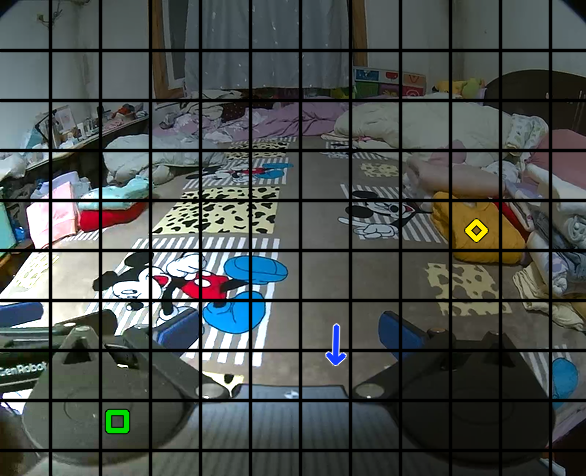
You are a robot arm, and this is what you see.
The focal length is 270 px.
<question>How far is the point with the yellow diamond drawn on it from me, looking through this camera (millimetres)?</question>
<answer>around 425 millimeters</answer>
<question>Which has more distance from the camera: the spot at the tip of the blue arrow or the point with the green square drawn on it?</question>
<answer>the spot at the tip of the blue arrow</answer>
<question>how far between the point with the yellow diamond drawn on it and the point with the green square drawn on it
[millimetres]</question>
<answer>around 550 millimeters</answer>
